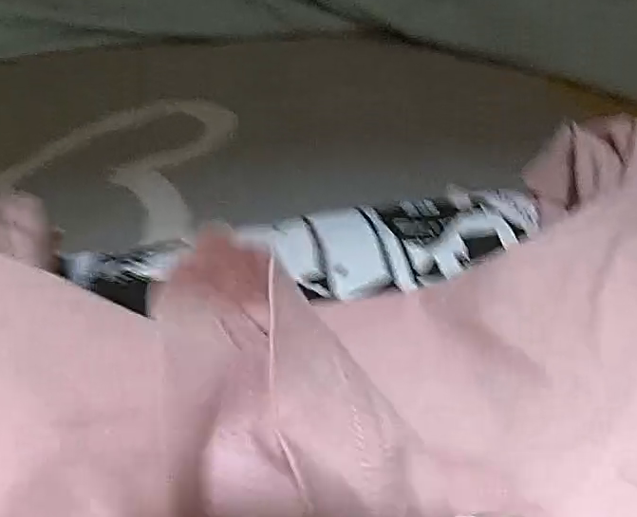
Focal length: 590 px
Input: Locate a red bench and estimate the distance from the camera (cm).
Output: not in this picture
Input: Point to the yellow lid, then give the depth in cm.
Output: no yellow lid in view
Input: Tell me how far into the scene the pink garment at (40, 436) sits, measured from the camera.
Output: around 10.5 centimeters
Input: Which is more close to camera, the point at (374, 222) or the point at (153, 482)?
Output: the point at (153, 482)
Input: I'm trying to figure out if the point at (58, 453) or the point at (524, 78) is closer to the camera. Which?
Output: the point at (58, 453)
